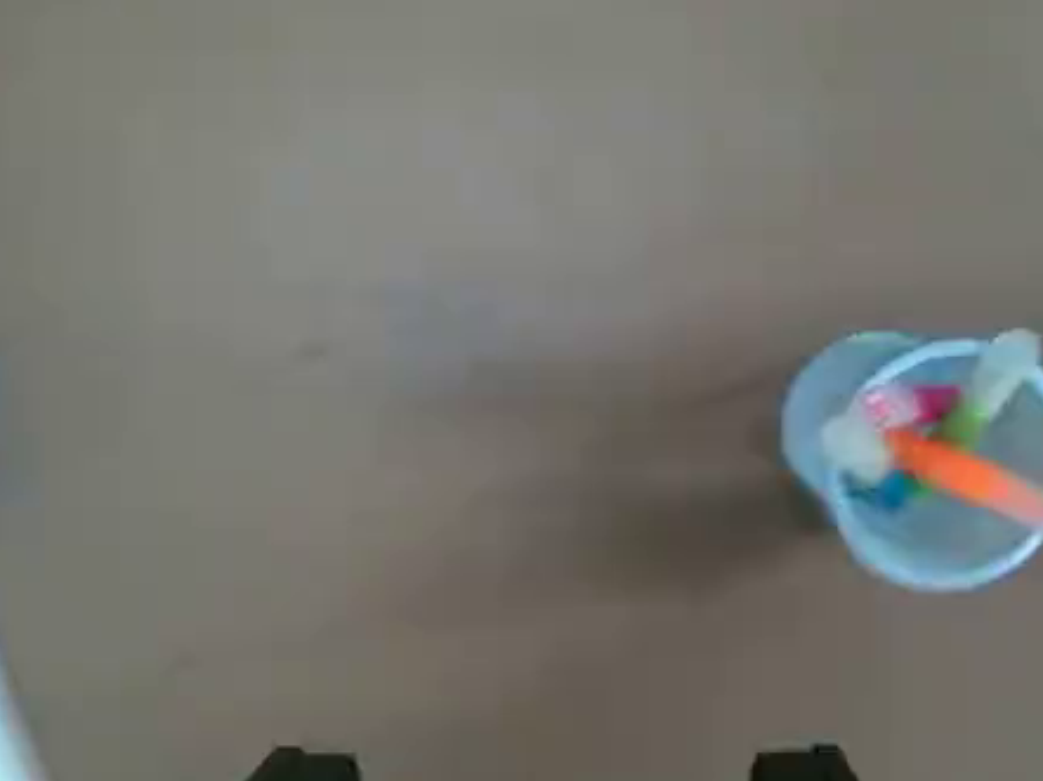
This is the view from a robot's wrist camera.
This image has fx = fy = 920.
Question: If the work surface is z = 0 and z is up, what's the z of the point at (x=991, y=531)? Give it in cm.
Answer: It's 8.3 centimeters up.

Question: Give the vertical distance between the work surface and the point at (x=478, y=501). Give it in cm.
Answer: It's 0.0 centimeters up.

